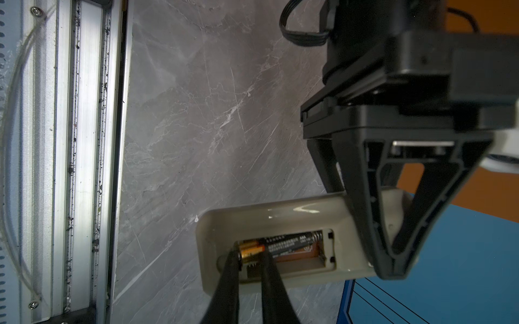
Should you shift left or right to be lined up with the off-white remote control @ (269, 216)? right
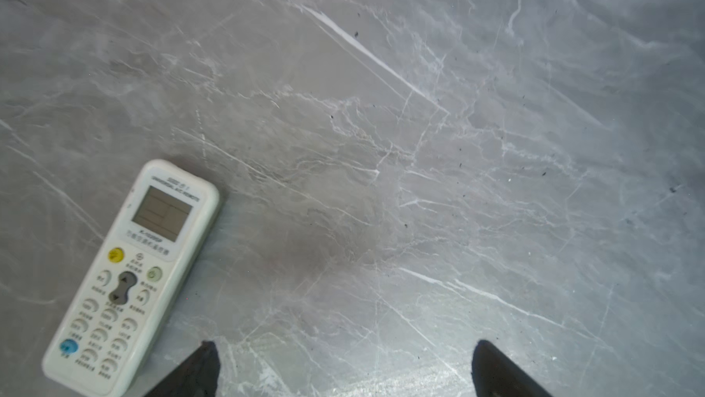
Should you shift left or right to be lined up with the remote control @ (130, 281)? left
